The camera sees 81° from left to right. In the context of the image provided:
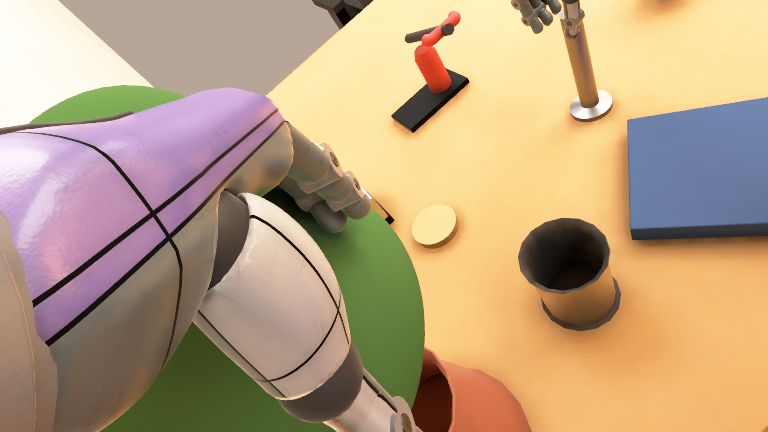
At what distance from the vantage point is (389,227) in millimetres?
280

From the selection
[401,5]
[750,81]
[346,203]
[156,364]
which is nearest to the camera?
[156,364]

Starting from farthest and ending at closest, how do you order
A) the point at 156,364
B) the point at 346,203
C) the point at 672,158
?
1. the point at 672,158
2. the point at 346,203
3. the point at 156,364

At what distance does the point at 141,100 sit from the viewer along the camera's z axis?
0.183 m

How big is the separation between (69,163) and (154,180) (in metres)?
0.011

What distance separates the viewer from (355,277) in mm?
220

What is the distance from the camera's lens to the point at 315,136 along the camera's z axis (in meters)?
1.041

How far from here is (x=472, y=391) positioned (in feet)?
1.414

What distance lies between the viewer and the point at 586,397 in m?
0.475

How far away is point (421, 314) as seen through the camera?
0.265m

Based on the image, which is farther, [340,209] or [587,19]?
[587,19]

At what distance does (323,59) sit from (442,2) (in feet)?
1.171

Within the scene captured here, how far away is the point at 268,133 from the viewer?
11.6 centimetres

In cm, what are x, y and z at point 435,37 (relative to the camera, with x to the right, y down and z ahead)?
(7.9, -27.5, 69.2)

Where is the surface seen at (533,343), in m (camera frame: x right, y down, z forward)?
(0.178, 0.151, 0.533)

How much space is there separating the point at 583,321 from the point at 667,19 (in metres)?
0.535

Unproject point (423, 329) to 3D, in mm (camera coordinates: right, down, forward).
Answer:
(24, 68, 268)

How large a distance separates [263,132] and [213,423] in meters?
0.127

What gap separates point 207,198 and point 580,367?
512mm

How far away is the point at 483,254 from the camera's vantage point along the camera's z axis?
63.7 centimetres

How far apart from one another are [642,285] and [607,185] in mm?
152

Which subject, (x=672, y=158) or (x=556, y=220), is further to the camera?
(x=672, y=158)

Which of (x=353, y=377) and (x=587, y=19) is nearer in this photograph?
(x=353, y=377)
